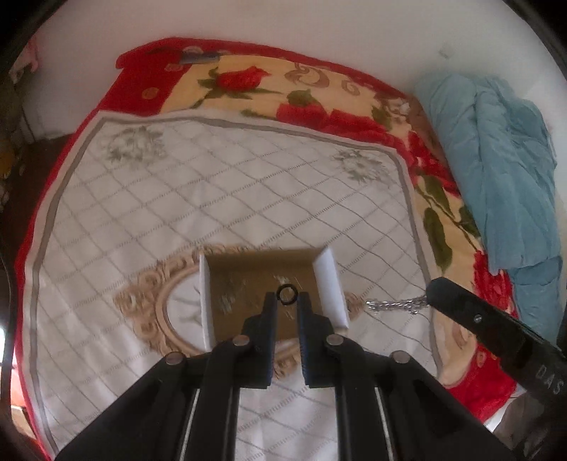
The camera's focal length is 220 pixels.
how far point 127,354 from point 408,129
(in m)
1.070

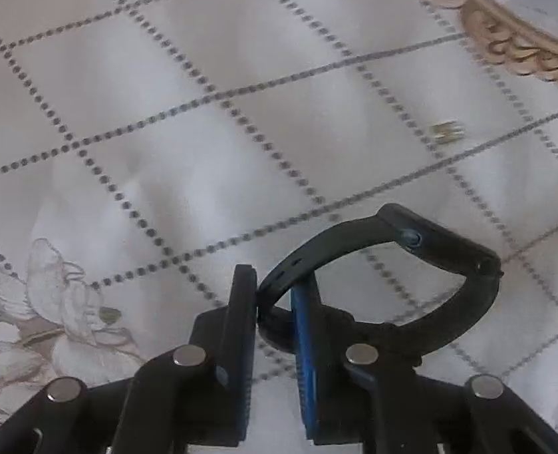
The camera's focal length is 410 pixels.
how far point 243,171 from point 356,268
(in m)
0.061

